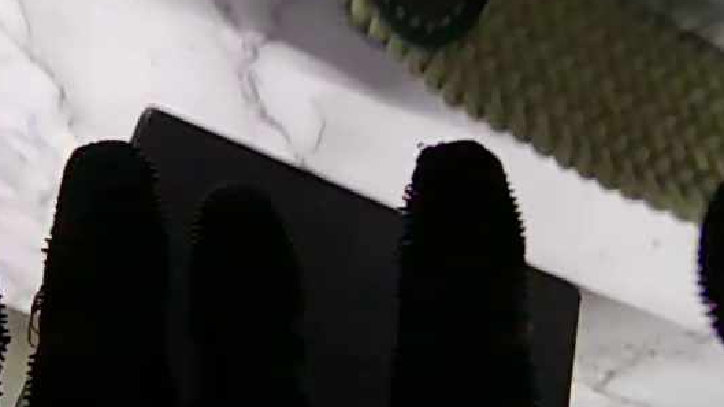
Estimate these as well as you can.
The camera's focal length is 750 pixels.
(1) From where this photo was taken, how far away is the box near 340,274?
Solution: 20.4cm or so.
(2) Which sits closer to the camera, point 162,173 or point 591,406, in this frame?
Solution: Closer: point 162,173
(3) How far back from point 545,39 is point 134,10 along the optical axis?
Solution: Just about 4.1cm.
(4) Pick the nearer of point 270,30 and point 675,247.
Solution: Point 270,30.
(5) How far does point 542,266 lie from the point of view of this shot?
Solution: It's 23.4cm away.
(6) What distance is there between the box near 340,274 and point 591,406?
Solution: My estimate is 20.9cm.
